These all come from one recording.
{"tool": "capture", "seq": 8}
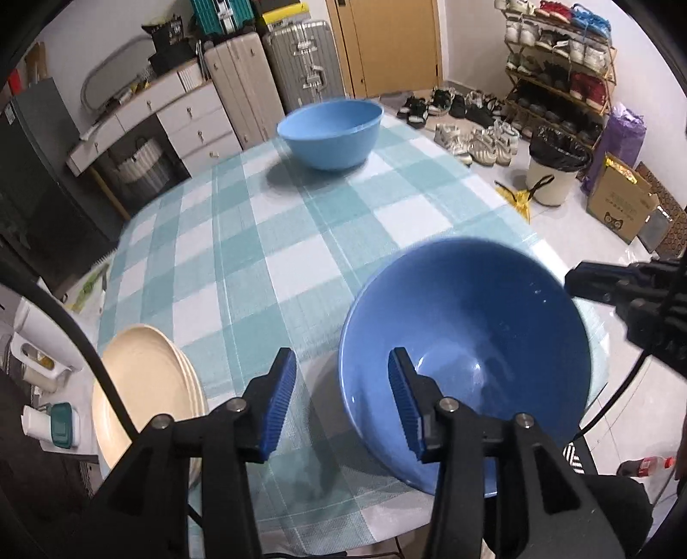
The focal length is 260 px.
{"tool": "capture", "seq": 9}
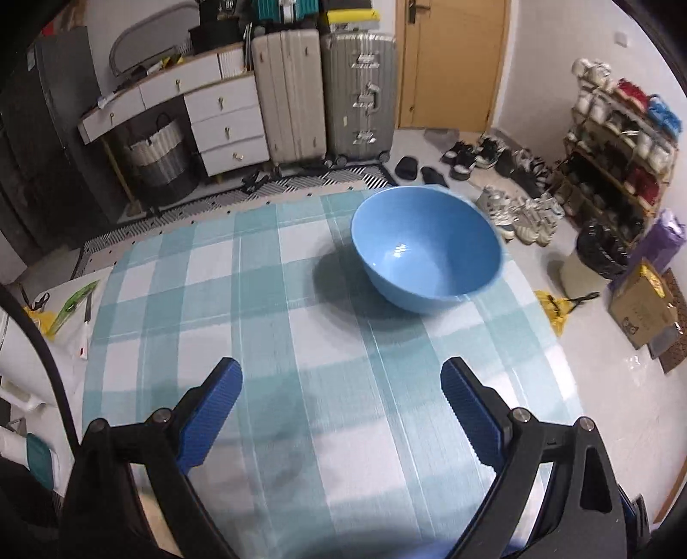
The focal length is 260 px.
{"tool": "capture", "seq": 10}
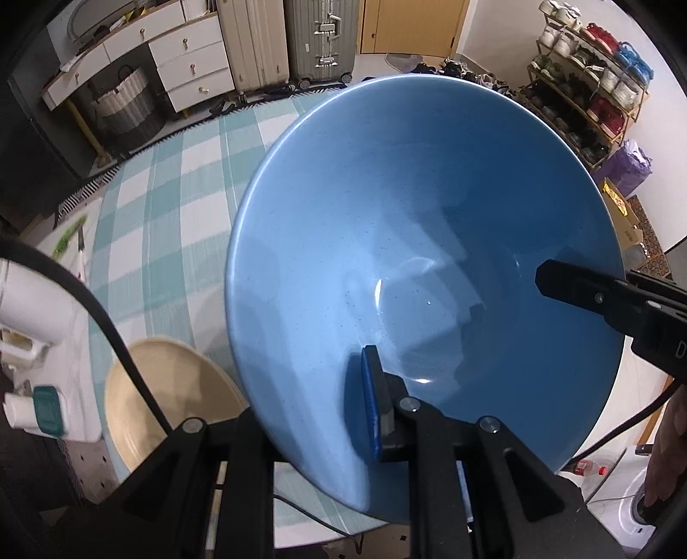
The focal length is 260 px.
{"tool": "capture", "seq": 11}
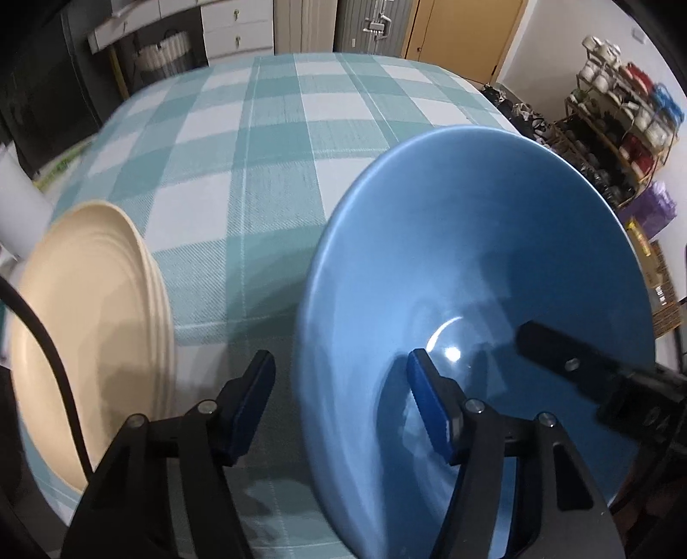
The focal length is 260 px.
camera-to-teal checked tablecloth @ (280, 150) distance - 22.0 cm
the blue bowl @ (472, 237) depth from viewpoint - 12.0 cm
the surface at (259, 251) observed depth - 17.6 cm
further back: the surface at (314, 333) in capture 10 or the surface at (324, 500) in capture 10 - the surface at (324, 500) in capture 10
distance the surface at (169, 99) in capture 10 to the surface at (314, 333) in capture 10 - 158.5 cm
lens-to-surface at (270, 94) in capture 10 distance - 112.7 cm
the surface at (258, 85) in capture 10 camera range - 106.4 cm
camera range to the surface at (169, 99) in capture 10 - 91.3 cm
